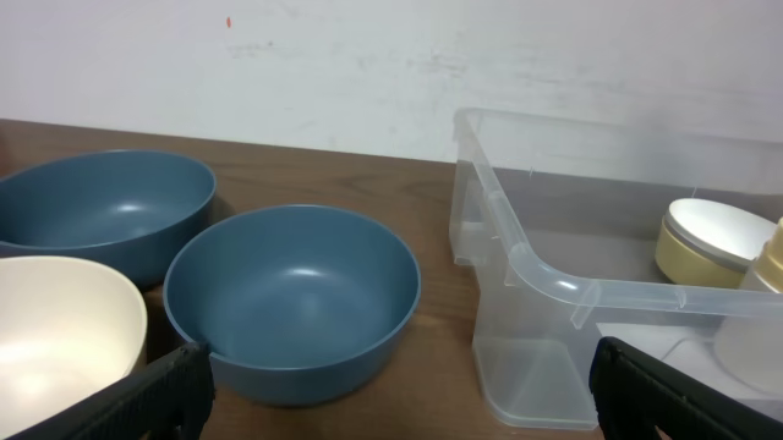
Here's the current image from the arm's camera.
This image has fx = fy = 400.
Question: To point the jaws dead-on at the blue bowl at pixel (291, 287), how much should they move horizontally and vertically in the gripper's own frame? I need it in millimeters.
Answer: Move 88 millimetres left and 130 millimetres down.

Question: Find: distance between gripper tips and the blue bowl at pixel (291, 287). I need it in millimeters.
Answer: That's about 262 millimetres.

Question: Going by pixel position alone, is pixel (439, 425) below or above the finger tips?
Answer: In the photo, pixel (439, 425) is below the finger tips.

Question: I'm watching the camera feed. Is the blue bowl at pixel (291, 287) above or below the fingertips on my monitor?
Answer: The blue bowl at pixel (291, 287) appears above the fingertips in the photo.

